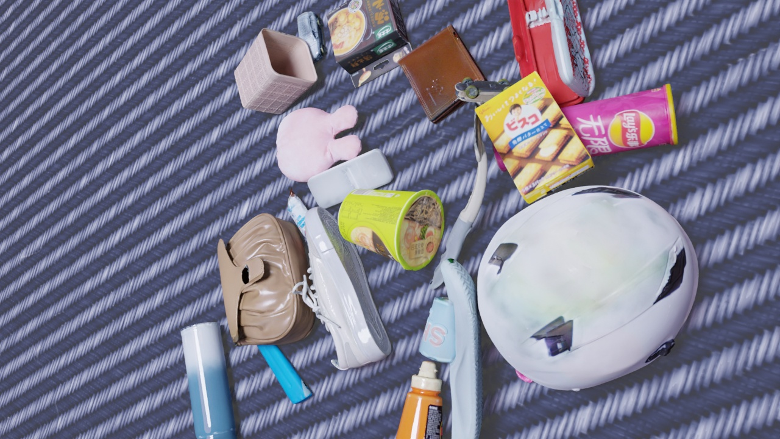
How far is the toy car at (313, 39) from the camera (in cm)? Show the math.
Edges: (307, 11), (315, 61)
Physical span ≈ 8.7 cm
Span in pixels = √((315 - 307)² + (61 - 11)²) = 51 px
Focal length ≈ 560 px
Distance = focal length · physical span / span in pixels = 560 · 8.7 / 51 = 95.5 cm
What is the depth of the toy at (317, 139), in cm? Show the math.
Edges: (275, 143), (361, 143)
Physical span ≈ 13.6 cm
Span in pixels = 361 - 275 = 86 px
Distance = focal length · physical span / span in pixels = 560 · 13.6 / 86 = 88.6 cm
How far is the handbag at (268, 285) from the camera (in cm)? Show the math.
Edges: (265, 213), (265, 344)
Physical span ≈ 20.4 cm
Span in pixels = 344 - 213 = 131 px
Distance = focal length · physical span / span in pixels = 560 · 20.4 / 131 = 87.2 cm
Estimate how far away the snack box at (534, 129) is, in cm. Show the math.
Edges: (504, 89), (562, 184)
Physical span ≈ 13.3 cm
Span in pixels = √((562 - 504)² + (184 - 89)²) = 111 px
Distance = focal length · physical span / span in pixels = 560 · 13.3 / 111 = 67.1 cm
